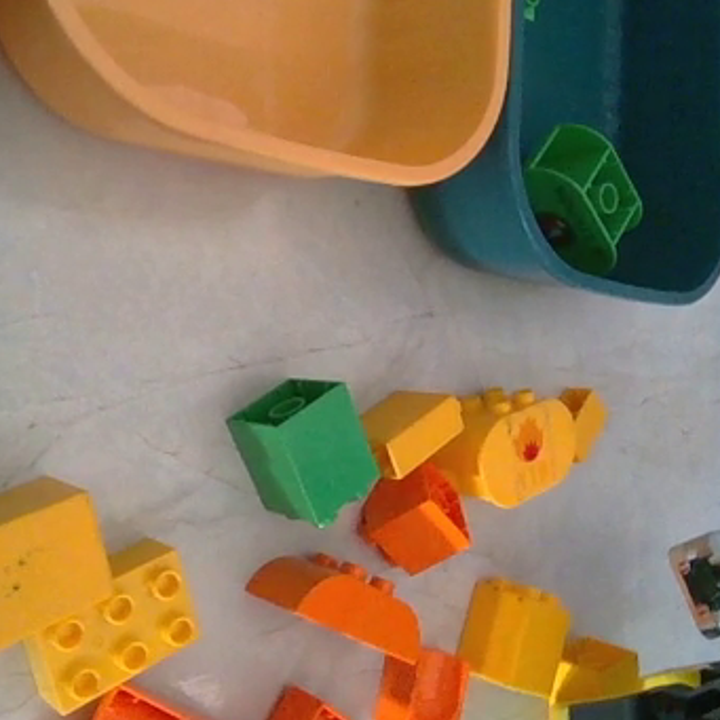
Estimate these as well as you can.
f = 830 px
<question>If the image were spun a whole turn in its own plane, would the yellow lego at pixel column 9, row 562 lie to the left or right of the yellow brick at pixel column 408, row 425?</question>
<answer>left</answer>
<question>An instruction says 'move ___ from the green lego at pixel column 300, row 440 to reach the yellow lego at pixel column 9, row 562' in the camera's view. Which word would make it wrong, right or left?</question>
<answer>right</answer>
